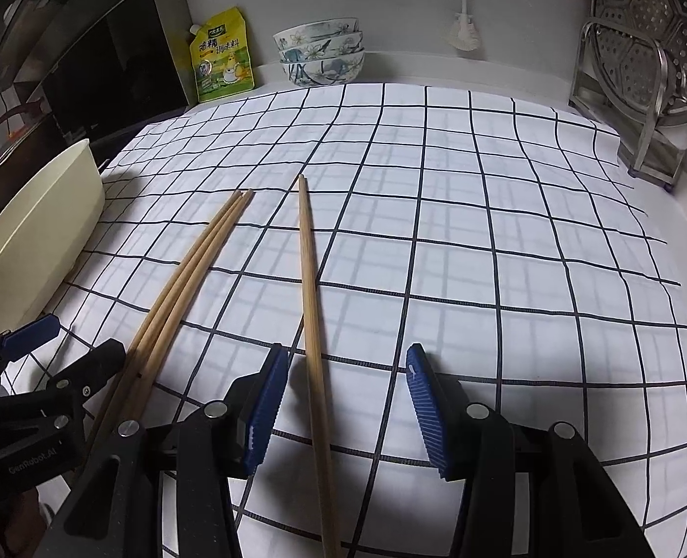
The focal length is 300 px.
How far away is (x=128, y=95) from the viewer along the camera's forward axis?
0.425 metres

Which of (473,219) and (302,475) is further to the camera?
(473,219)

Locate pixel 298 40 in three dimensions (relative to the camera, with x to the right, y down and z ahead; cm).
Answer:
(-5.5, -28.9, 27.7)

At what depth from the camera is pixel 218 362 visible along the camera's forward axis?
0.136 metres

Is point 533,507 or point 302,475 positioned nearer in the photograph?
point 533,507

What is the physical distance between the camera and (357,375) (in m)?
0.125

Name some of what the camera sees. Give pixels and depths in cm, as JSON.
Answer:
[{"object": "white cloth", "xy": [492, 242], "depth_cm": 16.1}, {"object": "single chopstick", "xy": [313, 302], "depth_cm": 14.9}]

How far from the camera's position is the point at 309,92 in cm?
31.4

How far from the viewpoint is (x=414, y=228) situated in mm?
175

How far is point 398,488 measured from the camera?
93 mm

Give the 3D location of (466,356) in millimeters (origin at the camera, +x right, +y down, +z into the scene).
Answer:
(54, 34, 123)

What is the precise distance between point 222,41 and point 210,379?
56.2 centimetres

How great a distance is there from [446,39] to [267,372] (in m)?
0.490

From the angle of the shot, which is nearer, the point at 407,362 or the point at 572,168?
the point at 407,362

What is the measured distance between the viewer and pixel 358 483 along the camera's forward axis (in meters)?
0.096

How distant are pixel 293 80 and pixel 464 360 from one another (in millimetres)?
386

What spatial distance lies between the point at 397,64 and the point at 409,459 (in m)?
0.496

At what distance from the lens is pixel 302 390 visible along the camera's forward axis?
4.84 inches
